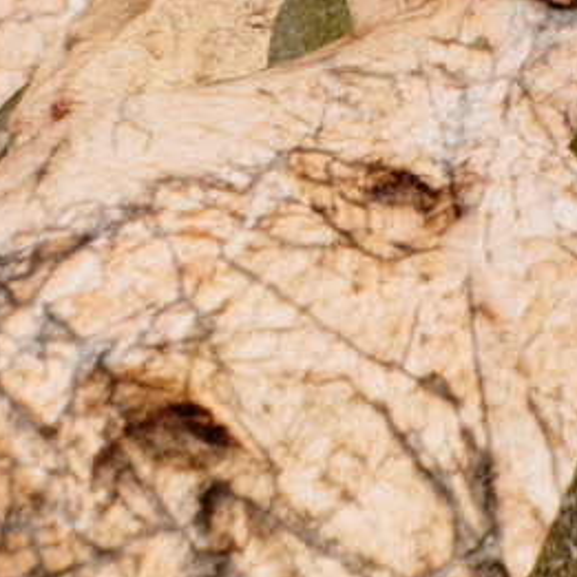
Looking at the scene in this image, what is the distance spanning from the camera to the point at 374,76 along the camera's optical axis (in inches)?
178

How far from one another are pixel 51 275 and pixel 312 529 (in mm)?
1823

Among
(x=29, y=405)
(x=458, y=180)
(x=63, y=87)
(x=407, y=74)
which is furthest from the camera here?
(x=63, y=87)

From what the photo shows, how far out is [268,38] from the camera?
649 centimetres

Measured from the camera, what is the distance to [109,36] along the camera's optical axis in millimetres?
7731

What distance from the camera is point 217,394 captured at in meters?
3.72

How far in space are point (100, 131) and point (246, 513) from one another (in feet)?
7.71

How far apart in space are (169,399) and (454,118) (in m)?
2.36

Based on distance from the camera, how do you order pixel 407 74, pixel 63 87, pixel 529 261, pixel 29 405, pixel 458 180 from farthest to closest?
pixel 63 87 > pixel 407 74 > pixel 458 180 > pixel 529 261 > pixel 29 405

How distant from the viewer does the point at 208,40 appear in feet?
22.0

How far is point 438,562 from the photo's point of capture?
3972 mm

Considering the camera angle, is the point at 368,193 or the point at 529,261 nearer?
the point at 529,261

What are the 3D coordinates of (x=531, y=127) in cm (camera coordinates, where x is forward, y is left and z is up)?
(426, -156, 103)

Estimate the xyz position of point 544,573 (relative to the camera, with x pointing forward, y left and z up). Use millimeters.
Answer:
(3846, -1347, -1431)

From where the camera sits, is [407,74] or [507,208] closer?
[507,208]

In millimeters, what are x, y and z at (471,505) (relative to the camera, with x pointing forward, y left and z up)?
(3955, -1003, -1116)

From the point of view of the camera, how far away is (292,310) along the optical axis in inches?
150

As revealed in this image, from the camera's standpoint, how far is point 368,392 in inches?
153

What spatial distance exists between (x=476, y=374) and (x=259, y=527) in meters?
1.34

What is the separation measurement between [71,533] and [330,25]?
4412 millimetres

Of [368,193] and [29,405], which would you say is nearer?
[29,405]

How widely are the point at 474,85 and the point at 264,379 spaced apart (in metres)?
2.31

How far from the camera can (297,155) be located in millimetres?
4112
